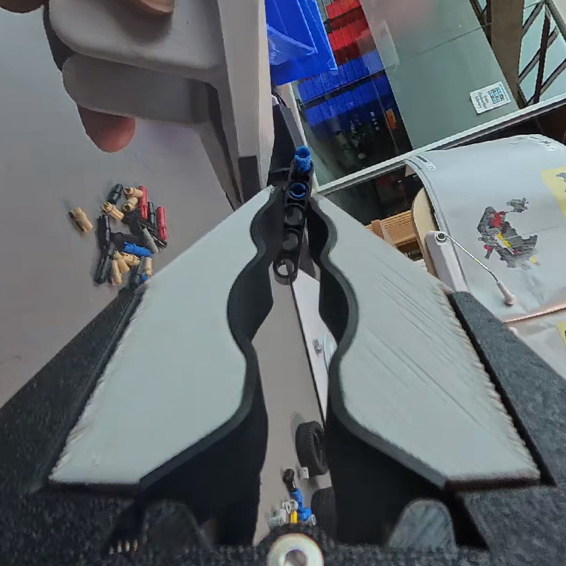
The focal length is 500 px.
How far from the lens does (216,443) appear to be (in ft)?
0.230

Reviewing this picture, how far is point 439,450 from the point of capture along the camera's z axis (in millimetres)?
68

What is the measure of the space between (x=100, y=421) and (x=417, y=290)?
0.060 metres

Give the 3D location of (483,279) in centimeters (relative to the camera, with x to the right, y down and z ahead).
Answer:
(20.7, -0.6, 50.2)

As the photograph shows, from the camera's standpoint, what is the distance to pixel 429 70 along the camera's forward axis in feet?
14.344

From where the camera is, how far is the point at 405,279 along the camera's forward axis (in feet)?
0.324

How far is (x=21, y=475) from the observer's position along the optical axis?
0.221ft

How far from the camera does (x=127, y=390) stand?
7.8cm

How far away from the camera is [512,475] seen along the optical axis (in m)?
0.065

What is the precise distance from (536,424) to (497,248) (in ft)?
1.591

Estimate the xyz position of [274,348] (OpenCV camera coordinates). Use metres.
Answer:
(-0.006, 0.054, 0.435)

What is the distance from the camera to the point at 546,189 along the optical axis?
1.749 feet

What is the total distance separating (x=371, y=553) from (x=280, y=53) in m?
0.493

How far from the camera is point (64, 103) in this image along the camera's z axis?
0.265 meters

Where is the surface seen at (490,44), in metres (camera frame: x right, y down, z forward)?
(1.888, -2.171, 4.253)
